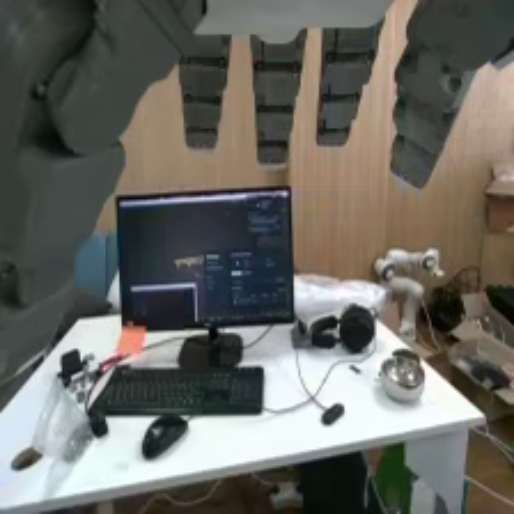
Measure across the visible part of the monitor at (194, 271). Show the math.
Physical size ≈ 54.0 cm
Endpoints: (120, 275), (292, 267)
Apparent size = √((292 - 120)² + (275 - 267)²) = 172 px
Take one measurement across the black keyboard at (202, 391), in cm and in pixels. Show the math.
Physical size ≈ 43.0 cm
Endpoints: (104, 391), (262, 391)
Apparent size = 262 - 104 = 158 px
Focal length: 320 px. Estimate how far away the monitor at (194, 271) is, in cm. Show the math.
Depth = focal length · physical size / apparent size = 320 · 54.0 / 172 = 100.5 cm
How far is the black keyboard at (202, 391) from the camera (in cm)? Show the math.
Depth = focal length · physical size / apparent size = 320 · 43.0 / 158 = 87.1 cm
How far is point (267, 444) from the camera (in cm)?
69.8
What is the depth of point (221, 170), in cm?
267.9
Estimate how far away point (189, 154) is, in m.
2.612
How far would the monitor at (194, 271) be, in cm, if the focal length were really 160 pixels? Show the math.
Depth = focal length · physical size / apparent size = 160 · 54.0 / 172 = 50.2 cm
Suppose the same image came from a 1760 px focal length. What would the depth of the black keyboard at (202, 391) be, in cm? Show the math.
Depth = focal length · physical size / apparent size = 1760 · 43.0 / 158 = 479.0 cm
